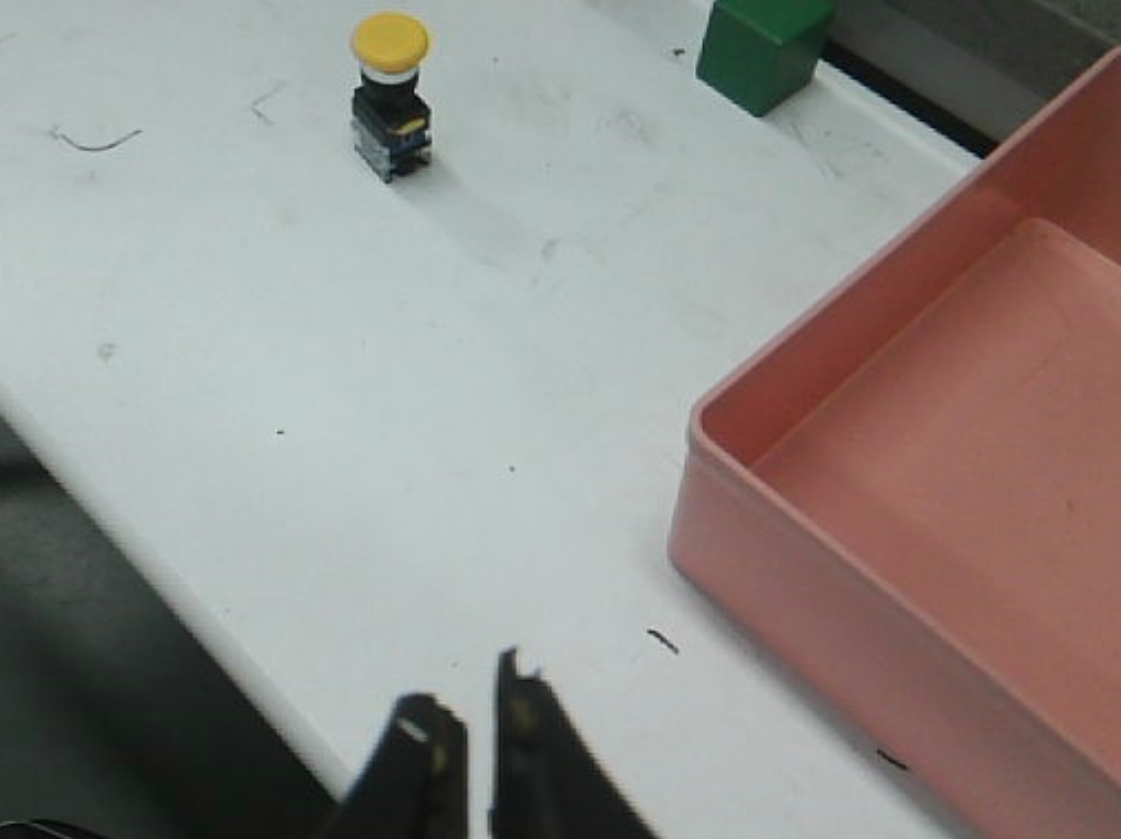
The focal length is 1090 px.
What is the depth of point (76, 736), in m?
1.224
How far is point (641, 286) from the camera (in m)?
0.549
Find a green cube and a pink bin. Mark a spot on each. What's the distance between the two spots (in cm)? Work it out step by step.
Green cube: at (765, 34), depth ~ 57.3 cm
Pink bin: at (929, 488), depth ~ 48.6 cm
Offset in the image plane ~ 24.0 cm
Depth offset = 57.3 - 48.6 = 8.7 cm
Straight-line distance = sqrt(offset in the image plane**2 + depth offset**2) = sqrt(24.0**2 + 8.7**2) = 25.5 cm
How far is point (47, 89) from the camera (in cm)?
60.3
